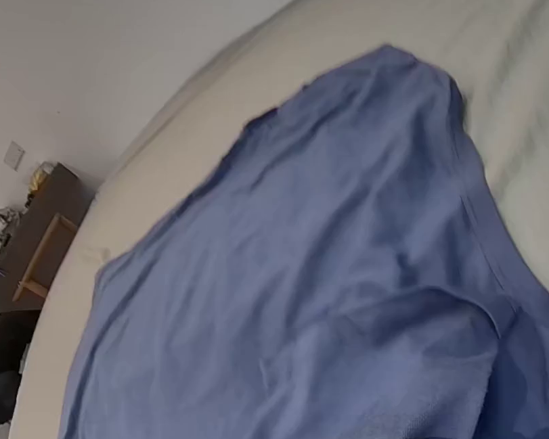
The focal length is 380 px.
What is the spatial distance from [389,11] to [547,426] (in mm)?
624

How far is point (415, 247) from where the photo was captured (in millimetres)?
218

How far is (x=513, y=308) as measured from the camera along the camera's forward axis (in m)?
0.15

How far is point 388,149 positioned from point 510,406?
8.80 inches

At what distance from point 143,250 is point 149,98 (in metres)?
1.19

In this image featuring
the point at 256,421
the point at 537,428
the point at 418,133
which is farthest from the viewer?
the point at 418,133

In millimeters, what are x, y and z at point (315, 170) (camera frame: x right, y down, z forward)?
(38, -47, 367)

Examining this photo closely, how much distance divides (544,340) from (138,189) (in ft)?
3.14

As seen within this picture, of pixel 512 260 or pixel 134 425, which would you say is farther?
pixel 134 425

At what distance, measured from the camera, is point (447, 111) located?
281 millimetres

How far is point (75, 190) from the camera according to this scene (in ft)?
6.29

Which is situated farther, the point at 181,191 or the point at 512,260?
the point at 181,191

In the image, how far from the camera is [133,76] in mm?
1543

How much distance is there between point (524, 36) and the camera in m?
0.29

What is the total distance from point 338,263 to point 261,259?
0.09 m

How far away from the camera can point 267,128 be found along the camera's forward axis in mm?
501

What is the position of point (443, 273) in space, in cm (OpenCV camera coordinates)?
(9.1, 2.8, 19.3)

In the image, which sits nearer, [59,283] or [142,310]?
[142,310]

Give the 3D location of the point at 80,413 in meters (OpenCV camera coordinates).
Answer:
(-0.295, 0.250, 0.471)

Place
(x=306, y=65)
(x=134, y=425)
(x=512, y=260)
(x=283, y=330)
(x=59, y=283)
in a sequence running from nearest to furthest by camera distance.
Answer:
(x=512, y=260) < (x=283, y=330) < (x=134, y=425) < (x=306, y=65) < (x=59, y=283)

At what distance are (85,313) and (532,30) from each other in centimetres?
83.2

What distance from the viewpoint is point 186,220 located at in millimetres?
536

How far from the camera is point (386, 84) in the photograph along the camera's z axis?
38.2 centimetres
